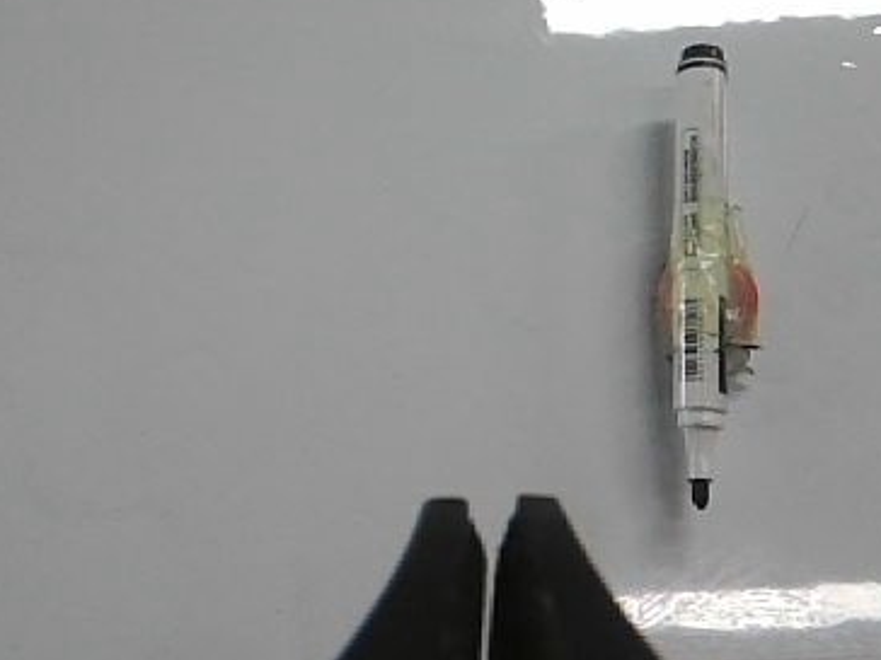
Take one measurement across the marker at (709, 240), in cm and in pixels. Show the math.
Actual size ≈ 13.5 cm
Edge pixels: (709, 44), (709, 501)
Size in pixels = 501 − 44 = 457 px
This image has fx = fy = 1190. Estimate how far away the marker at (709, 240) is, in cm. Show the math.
Distance from the camera = focal length × actual size ÷ size in pixels = 1190 × 13.5 ÷ 457 = 35.2 cm
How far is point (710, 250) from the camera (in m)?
0.339
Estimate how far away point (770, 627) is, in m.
0.326
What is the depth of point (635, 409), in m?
0.345
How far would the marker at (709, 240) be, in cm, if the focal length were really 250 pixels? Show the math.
Distance from the camera = focal length × actual size ÷ size in pixels = 250 × 13.5 ÷ 457 = 7.4 cm
